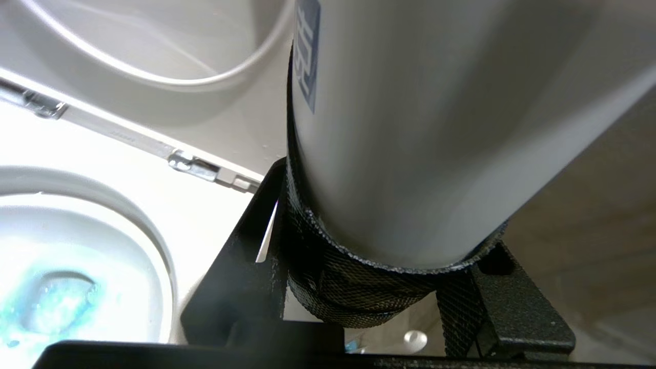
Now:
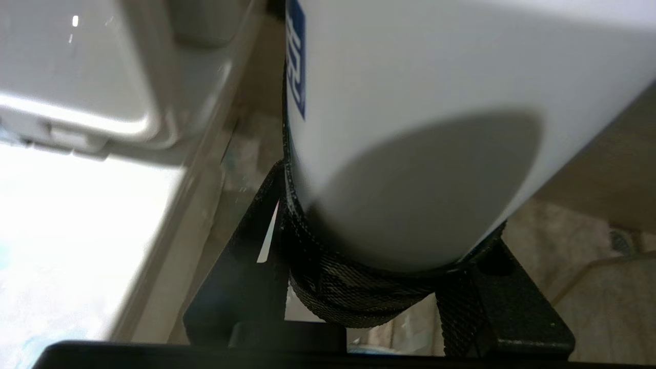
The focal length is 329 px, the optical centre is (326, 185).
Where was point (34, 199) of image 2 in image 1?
[224, 210]
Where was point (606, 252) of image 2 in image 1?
hidden
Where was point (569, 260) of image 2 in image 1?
hidden
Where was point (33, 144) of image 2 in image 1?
[221, 183]
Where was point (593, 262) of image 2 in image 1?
hidden
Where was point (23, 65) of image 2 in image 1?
[261, 159]
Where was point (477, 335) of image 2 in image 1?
on the gripper
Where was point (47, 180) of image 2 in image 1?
[228, 201]
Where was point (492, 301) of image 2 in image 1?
on the gripper
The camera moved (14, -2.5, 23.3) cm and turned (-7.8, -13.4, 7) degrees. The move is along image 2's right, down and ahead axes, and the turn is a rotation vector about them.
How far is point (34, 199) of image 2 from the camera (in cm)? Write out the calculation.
Same point in image 1: (224, 210)
Lens distortion: small
Corrected for the turn = (224, 210) rotated by (7.8, 13.4, -7) degrees = (305, 172)
Parallax in x = 305 − 34 = 271 px
Pixels from centre = 305 − 326 = -21 px
Depth = (focal length × move right − pixels from centre × move ahead) / parallax = (329 × 14 − (-21) × 23.3) / 271 = (4606 − (-489.3)) / 271 = 5095.3 / 271 = 18.8 cm
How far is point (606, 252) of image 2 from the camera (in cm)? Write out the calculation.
Same point in image 1: hidden, so can't triangulate
Depth ≈ 74.4 cm
